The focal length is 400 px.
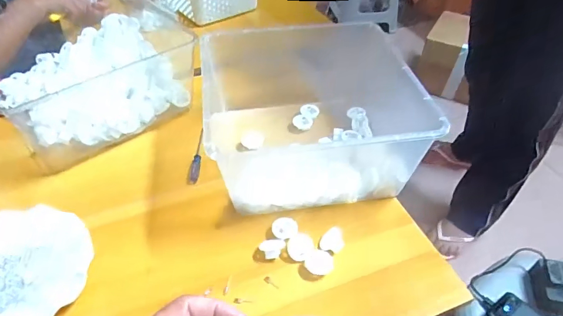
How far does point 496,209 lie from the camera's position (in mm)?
1043

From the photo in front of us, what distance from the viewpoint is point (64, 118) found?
2.273 ft

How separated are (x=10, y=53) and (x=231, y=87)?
1.410 ft

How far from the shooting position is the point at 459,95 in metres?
1.498

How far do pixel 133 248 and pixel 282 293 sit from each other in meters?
0.203

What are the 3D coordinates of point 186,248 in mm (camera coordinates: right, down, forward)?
(-128, 121, 540)

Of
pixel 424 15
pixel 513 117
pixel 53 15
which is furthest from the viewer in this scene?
pixel 424 15

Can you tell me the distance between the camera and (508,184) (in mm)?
994

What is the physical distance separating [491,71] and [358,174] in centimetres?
61.4

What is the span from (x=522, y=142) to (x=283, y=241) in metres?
0.704

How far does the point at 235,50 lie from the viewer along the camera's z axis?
0.709 m

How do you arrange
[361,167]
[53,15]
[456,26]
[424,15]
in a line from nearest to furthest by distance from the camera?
[361,167], [53,15], [456,26], [424,15]

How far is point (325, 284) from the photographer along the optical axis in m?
0.489

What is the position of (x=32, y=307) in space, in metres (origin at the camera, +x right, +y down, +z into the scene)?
(-0.288, 0.173, 0.468)

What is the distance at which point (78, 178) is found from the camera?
64.9 cm

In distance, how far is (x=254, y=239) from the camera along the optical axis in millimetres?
547

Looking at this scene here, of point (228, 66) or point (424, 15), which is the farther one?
point (424, 15)

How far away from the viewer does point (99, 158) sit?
2.181 feet

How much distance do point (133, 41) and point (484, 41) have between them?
823 mm

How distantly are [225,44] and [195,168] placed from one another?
22.6cm

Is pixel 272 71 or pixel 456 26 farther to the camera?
pixel 456 26

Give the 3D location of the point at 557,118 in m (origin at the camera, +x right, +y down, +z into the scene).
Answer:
(0.581, -0.082, 0.851)

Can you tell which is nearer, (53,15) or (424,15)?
(53,15)
